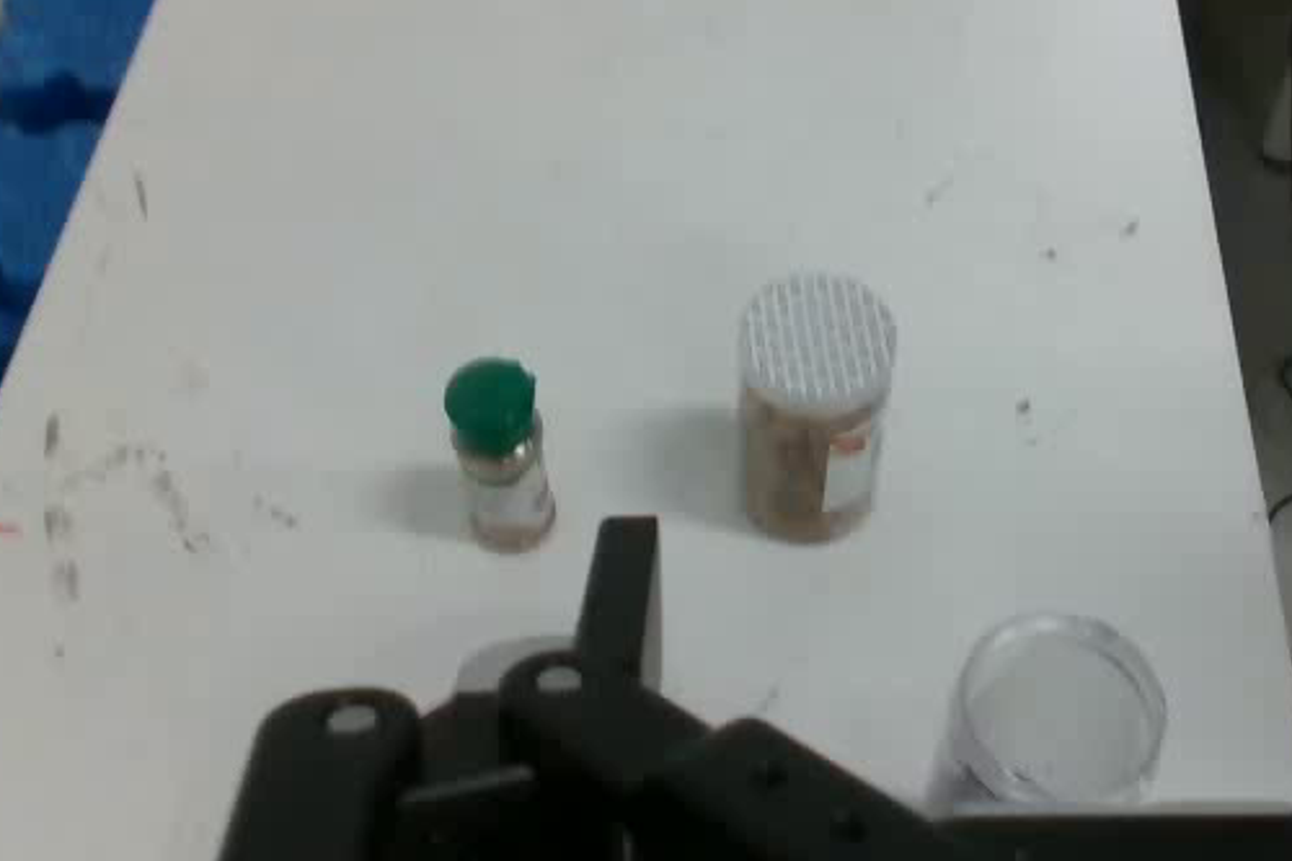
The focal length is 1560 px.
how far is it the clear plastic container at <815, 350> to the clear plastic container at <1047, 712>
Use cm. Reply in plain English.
The straight-line distance between the clear plastic container at <815, 350> and the clear plastic container at <1047, 712> is 18.8 centimeters.

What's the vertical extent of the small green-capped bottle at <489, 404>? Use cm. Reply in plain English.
The small green-capped bottle at <489, 404> stands 10.2 centimeters high.

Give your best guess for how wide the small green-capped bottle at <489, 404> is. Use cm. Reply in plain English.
Edge to edge, the small green-capped bottle at <489, 404> spans 3.2 centimeters.

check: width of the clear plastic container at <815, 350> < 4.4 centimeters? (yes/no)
No

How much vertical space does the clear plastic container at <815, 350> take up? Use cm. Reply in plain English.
In this pose, the height of the clear plastic container at <815, 350> is 12.0 centimeters.

